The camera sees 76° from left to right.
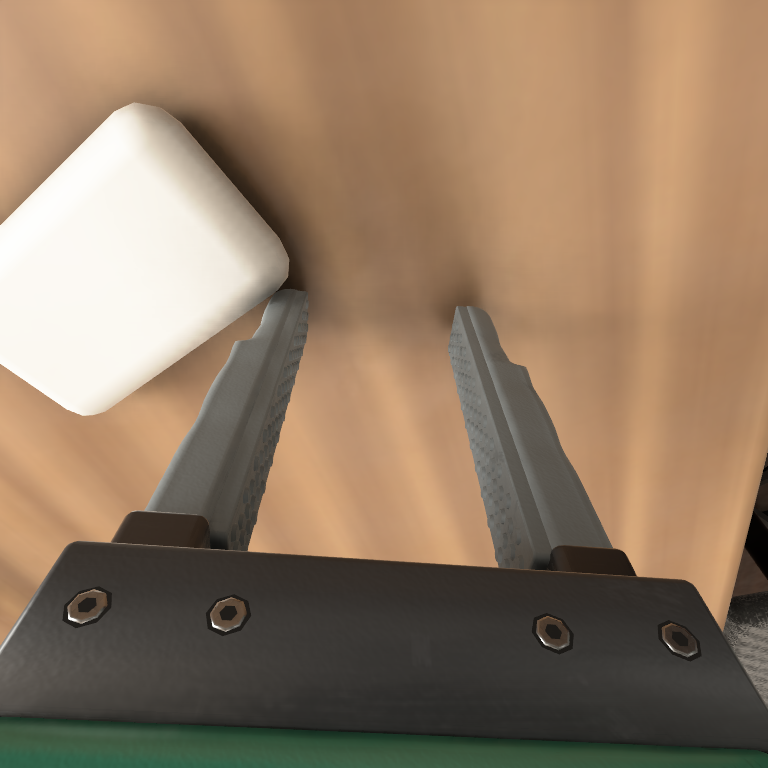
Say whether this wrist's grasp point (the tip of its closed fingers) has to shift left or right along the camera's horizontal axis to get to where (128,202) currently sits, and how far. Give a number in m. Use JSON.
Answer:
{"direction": "left", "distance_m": 0.064}

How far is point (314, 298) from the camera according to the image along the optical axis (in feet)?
0.554

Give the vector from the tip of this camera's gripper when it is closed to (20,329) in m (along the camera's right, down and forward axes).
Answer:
(-0.107, 0.005, -0.020)

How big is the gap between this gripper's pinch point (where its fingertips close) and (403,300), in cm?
1.1

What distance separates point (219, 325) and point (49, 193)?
5.3 cm

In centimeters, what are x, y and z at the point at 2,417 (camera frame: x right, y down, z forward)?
(-15.1, 1.3, 19.6)

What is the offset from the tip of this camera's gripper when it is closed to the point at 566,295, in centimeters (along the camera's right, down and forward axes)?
(6.4, -0.9, 0.4)

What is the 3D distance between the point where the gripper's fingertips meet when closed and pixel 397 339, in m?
0.015

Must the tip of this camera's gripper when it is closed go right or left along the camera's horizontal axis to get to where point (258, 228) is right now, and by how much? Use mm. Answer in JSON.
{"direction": "left", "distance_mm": 34}

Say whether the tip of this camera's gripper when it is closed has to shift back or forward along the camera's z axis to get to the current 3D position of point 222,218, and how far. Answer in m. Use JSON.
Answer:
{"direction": "back", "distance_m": 0.035}

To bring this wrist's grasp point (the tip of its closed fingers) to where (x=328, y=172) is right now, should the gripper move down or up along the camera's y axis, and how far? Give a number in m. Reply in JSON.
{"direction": "up", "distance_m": 0.040}

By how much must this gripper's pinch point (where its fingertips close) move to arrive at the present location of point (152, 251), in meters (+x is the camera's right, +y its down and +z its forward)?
(-0.062, -0.015, -0.033)

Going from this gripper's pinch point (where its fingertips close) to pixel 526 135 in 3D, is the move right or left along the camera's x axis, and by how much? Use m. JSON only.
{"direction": "right", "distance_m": 0.042}

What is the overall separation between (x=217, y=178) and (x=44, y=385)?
9.1cm

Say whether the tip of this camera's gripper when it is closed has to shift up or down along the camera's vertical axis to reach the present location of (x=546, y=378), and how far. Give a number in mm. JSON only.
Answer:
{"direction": "down", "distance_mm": 19}

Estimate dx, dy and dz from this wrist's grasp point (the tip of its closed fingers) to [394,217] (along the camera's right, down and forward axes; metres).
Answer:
(0.004, -0.030, -0.014)

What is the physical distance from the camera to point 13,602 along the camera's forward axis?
277mm

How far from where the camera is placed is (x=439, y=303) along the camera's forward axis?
17.1 centimetres

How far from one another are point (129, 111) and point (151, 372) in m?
0.077

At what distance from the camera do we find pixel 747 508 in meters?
0.249
